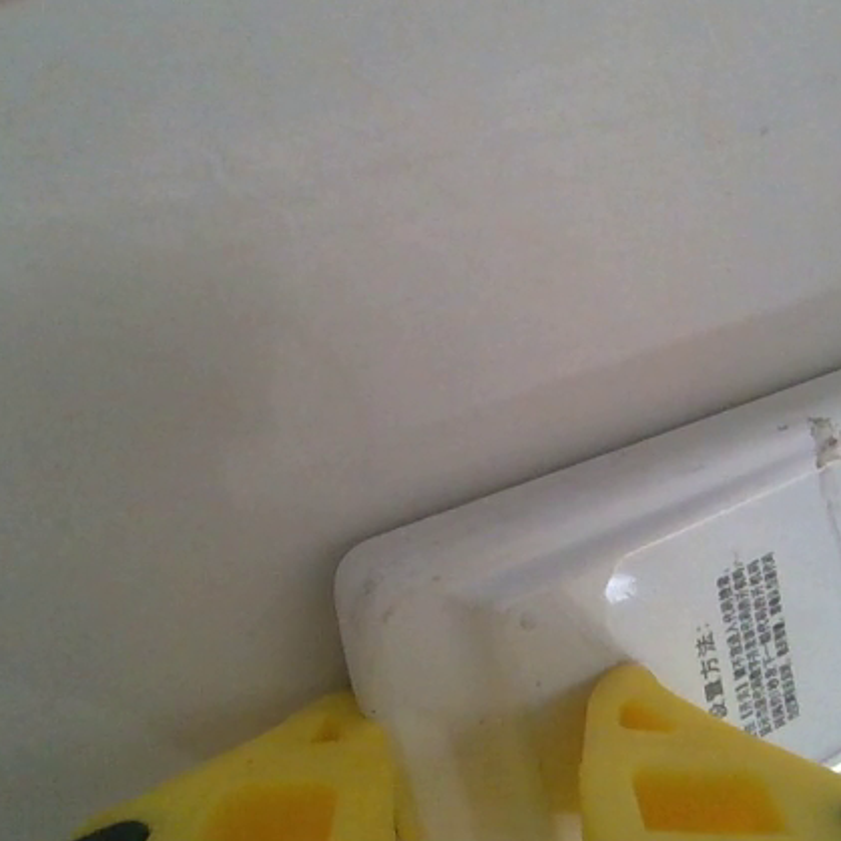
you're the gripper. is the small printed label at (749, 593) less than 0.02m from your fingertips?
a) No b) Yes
a) No

